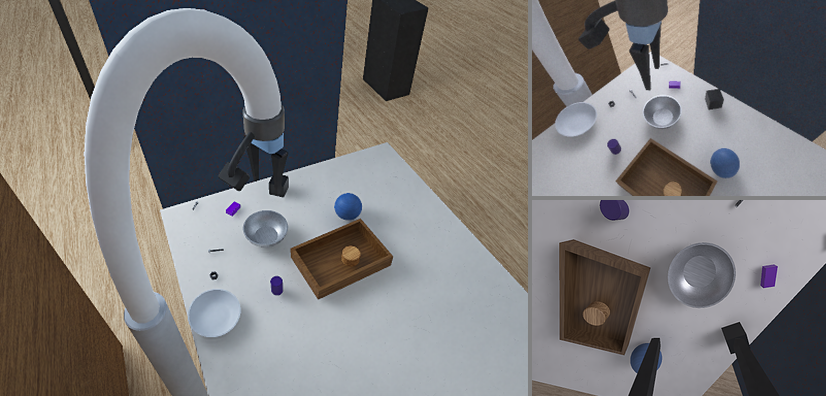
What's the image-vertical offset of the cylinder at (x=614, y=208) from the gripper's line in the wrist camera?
Approximately 3.4 inches up.
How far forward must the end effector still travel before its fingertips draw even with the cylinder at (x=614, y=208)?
Approx. 5.8 inches.
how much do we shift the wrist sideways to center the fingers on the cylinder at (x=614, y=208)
I'd say 3.8 inches to the left.
